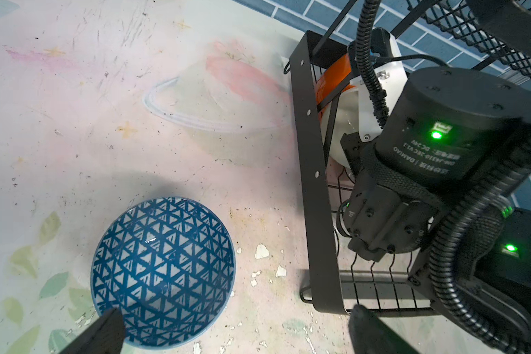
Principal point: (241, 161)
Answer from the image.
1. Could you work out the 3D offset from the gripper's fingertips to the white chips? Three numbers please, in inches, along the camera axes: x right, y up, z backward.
(1.3, -1.6, -8.2)
